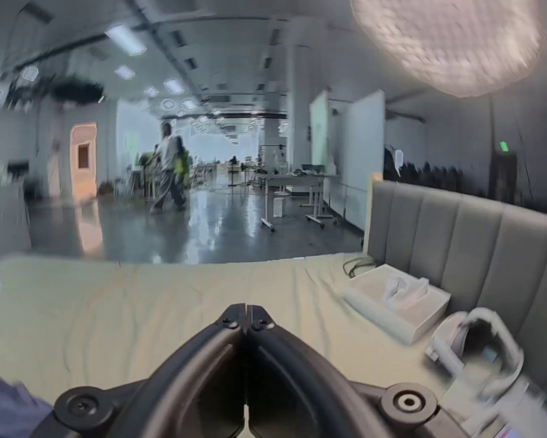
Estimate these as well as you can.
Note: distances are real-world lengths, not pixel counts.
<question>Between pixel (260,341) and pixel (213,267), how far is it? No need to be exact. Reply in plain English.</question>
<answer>Roughly 97 cm in a straight line.</answer>
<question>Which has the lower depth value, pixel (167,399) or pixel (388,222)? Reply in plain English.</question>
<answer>It's pixel (167,399).</answer>
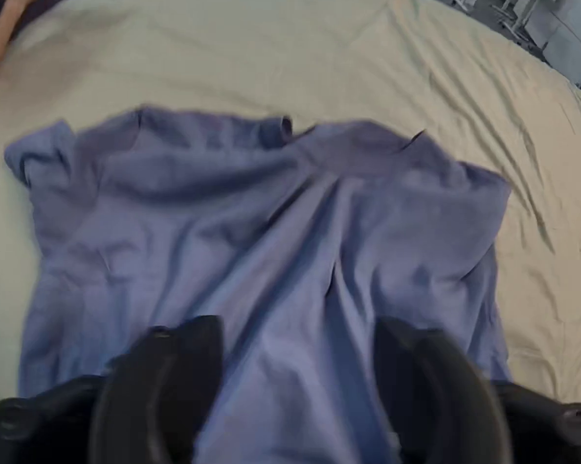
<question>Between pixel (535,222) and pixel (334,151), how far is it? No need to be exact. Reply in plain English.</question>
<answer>Roughly 29 cm in a straight line.</answer>
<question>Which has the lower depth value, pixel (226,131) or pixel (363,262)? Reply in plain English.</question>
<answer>It's pixel (363,262).</answer>
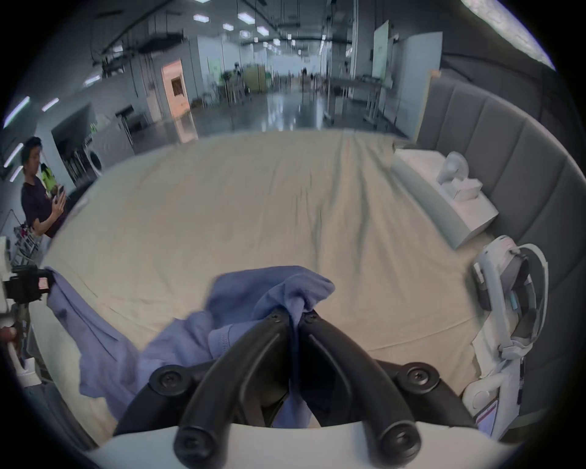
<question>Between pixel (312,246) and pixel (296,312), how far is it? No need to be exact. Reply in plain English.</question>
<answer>Roughly 19 cm in a straight line.</answer>
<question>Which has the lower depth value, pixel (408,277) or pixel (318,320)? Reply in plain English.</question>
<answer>It's pixel (318,320).</answer>
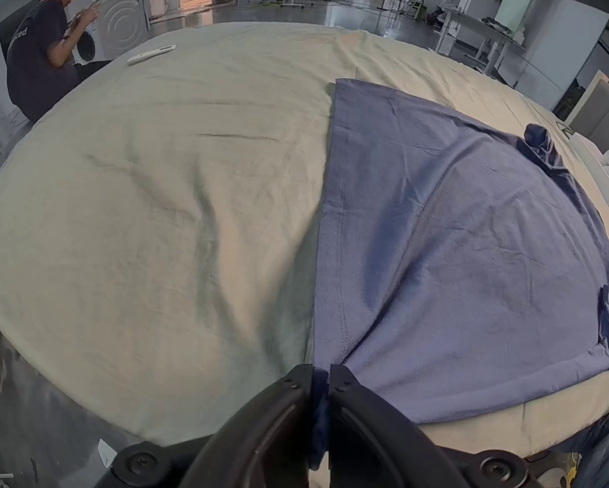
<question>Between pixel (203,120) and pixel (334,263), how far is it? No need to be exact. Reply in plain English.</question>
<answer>Roughly 27 cm in a straight line.</answer>
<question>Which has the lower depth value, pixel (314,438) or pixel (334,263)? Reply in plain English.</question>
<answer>It's pixel (314,438).</answer>
